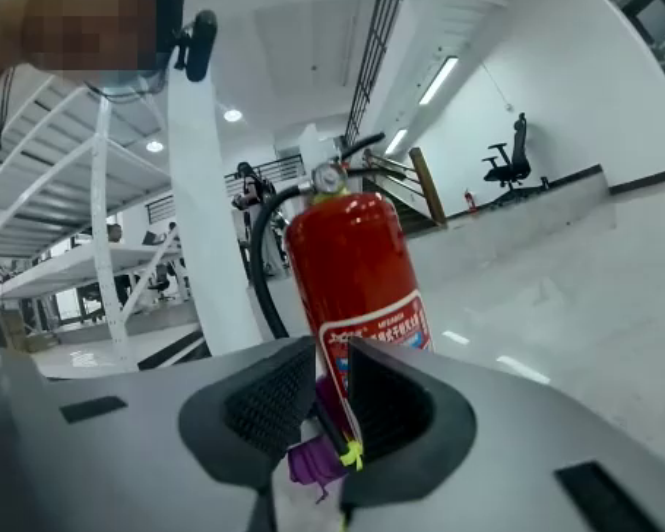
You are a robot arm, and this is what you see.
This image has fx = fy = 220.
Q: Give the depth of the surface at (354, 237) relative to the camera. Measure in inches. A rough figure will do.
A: Looks like 7 in.
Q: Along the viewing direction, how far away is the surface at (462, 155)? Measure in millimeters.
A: About 3357 mm from the camera.
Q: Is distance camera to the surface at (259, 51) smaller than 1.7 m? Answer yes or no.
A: no
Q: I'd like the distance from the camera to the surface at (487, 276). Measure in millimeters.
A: I'd estimate 991 mm.
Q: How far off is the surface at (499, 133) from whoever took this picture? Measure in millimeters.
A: Around 2408 mm.
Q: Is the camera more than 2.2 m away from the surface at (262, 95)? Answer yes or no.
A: yes
